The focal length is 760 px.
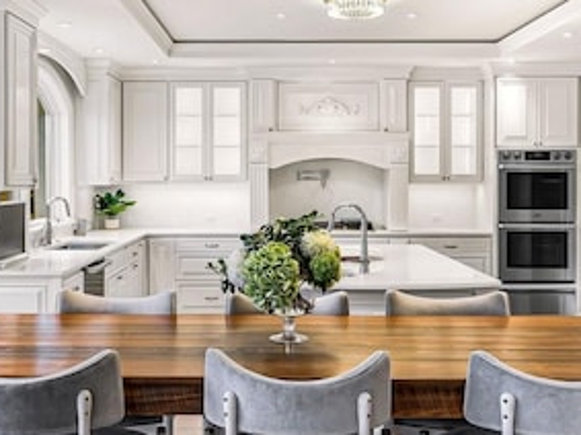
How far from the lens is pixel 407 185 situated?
7.14 m

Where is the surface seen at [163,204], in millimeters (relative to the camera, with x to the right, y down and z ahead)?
(-1273, -138, 7598)

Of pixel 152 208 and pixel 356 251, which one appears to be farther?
pixel 152 208

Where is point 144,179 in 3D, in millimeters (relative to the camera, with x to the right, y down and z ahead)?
(-1391, -367, 7240)

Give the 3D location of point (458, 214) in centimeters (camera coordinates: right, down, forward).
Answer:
(169, -3, 757)

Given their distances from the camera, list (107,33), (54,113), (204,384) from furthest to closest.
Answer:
1. (54,113)
2. (107,33)
3. (204,384)

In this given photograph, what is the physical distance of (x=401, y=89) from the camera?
7072 mm

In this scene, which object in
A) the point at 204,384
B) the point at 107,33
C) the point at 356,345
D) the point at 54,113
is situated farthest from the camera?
the point at 54,113

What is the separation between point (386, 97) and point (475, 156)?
1034mm

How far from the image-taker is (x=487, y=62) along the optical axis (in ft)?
22.5

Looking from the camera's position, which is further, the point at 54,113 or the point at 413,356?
the point at 54,113

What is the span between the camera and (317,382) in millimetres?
1864

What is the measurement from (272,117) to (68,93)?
1.85 m

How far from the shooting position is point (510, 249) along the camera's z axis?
694 cm

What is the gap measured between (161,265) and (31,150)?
2.51 m

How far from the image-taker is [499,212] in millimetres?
6946

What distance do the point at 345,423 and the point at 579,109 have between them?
589 centimetres

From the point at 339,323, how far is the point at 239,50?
14.5 feet

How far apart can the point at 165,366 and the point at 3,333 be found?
0.78m

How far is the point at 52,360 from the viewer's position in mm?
2222

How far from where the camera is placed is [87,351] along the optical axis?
2.30 meters

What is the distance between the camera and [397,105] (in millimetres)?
7082

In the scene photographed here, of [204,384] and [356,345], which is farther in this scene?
[356,345]
